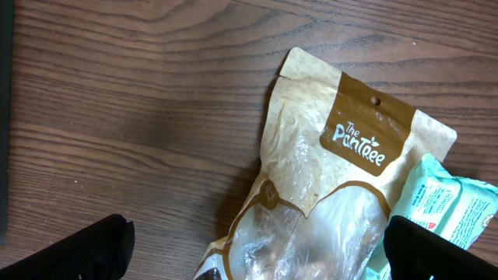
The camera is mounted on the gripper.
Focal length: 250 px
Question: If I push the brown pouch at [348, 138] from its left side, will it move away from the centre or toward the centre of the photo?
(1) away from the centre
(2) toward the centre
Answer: (1)

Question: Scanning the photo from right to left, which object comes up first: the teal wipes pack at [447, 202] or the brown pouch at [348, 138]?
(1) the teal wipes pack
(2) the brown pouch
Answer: (1)

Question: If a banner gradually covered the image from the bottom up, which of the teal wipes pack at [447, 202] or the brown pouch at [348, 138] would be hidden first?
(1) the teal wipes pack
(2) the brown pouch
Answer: (1)

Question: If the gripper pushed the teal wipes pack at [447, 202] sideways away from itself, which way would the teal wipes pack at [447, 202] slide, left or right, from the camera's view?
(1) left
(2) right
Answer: (2)

